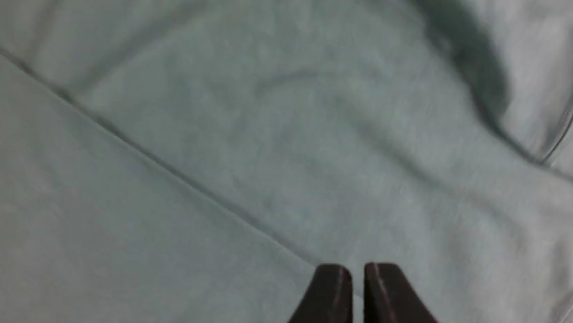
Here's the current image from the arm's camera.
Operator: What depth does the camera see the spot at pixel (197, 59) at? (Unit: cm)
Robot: 27.3 centimetres
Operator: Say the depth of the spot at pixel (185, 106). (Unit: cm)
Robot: 27.2 centimetres
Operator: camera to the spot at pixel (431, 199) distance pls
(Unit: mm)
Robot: 288 millimetres
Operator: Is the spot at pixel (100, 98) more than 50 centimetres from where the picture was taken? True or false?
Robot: false
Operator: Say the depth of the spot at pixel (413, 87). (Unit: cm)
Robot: 28.7 centimetres
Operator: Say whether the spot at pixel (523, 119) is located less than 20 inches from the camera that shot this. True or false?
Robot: true
